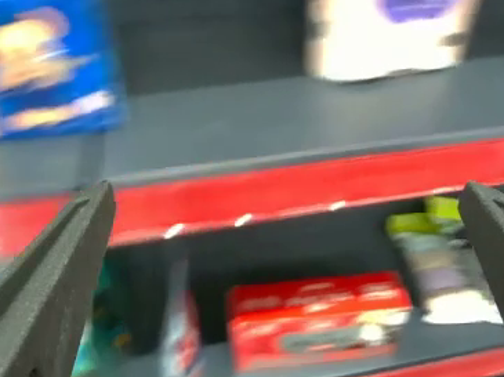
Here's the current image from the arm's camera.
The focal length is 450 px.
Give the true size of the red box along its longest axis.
25.2 cm
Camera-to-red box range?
61.3 cm
